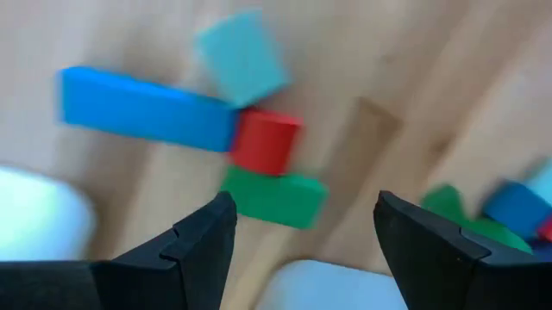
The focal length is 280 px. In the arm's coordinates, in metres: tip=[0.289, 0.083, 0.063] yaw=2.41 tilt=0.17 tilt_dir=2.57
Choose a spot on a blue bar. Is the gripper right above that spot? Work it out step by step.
Blue bar: at (141, 109)
Spot straight below the gripper: (284, 167)
Gap right in the image ≈ -0.067 m
Gap up in the image ≈ 0.034 m
Image right, in the arm's axes = (cos(yaw), sin(yaw)) = (cos(2.41), sin(2.41)) = (-0.744, 0.668)
Image up, in the arm's axes = (-sin(yaw), cos(yaw)) = (-0.668, -0.744)
Move = gap right × image right + gap up × image up = -0.067 × (-0.744, 0.668) + 0.034 × (-0.668, -0.744) = (0.027, -0.070) m
Target = tip + move = (0.289, 0.083) + (0.027, -0.070) = (0.316, 0.013) m
Distance to move = √(0.027² + (-0.070)²) = 0.075 m
Lined up (within 0.02 m)? 0.075 ≥ 0.02, so no
